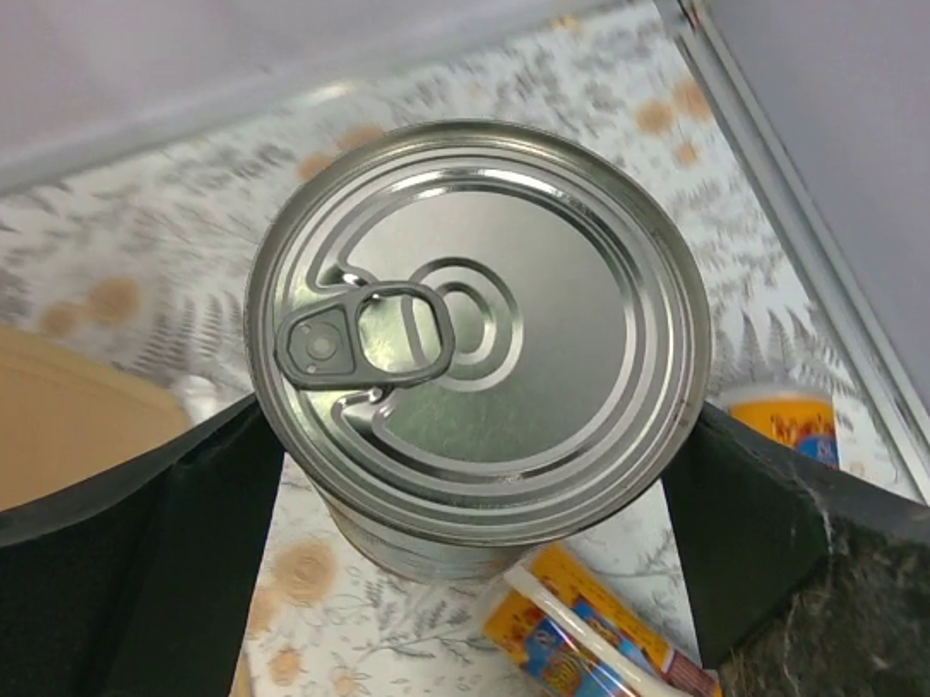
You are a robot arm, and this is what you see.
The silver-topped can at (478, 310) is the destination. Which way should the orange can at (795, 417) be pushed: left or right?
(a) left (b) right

a

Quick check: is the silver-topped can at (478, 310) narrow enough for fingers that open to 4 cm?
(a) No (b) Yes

a

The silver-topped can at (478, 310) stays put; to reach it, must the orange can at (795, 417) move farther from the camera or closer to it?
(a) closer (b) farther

a

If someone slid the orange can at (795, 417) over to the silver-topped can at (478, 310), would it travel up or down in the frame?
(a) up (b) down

a

